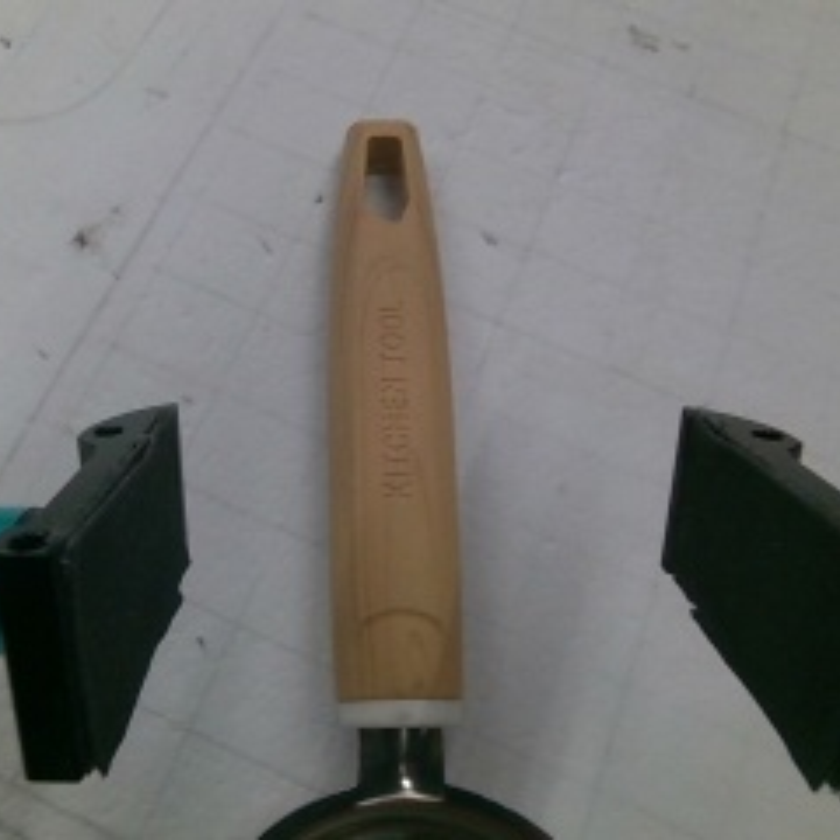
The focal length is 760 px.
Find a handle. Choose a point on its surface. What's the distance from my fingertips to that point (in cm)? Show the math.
Where the fingertips would meet: at (418, 469), depth ≈ 11.4 cm
Handle: at (393, 449), depth ≈ 13.5 cm
Forward = object depth - fingertip depth = 13.5 - 11.4 = 2.1 cm
Right of the fingertips ≈ -0.3 cm
Down from the fingertips ≈ -0.2 cm
Total distance = √(forward² + right² + down²) = √(2.1² + (-0.3)² + (-0.2)²) = 2.1 cm
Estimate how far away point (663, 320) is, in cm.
16.7
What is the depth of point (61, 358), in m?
0.16
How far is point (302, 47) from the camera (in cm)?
18.5
